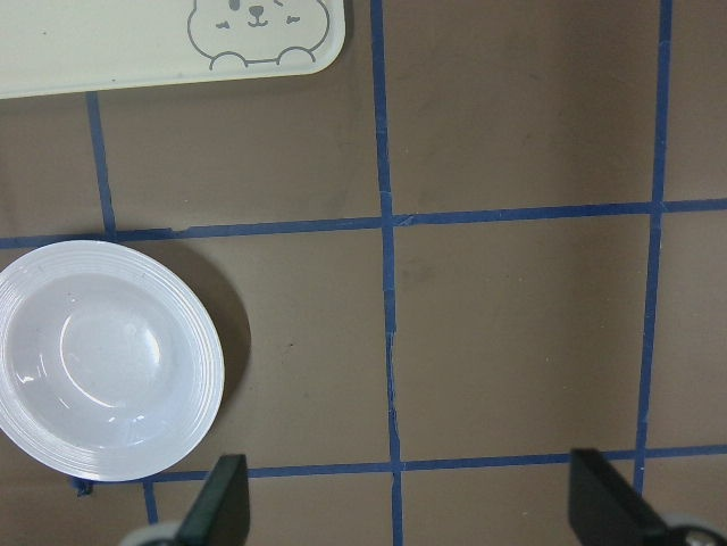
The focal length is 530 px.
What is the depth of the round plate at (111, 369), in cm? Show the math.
Actual size ~ 21.8 cm
Edges: (111, 243), (111, 480)
Apparent size = 480 - 243 = 237 px
Distance = focal length * actual size / apparent size = 530 * 21.8 / 237 = 48.8 cm
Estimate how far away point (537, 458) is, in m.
0.510
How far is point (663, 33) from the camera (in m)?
0.431
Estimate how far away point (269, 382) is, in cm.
49.4
